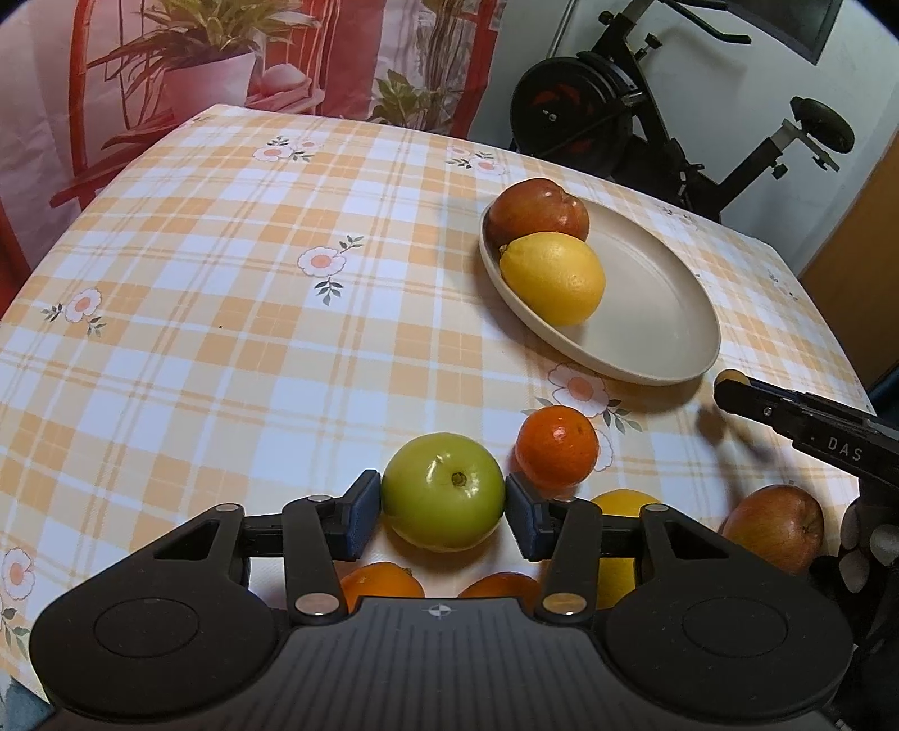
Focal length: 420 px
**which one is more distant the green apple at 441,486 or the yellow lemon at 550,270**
the yellow lemon

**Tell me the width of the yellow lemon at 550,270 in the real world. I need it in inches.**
approximately 2.3in

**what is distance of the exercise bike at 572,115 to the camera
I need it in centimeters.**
approximately 112.6cm

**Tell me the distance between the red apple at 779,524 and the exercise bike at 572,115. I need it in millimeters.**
approximately 1382mm

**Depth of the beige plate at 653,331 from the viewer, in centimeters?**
approximately 27.7cm

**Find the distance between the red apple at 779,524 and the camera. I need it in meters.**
approximately 0.150m

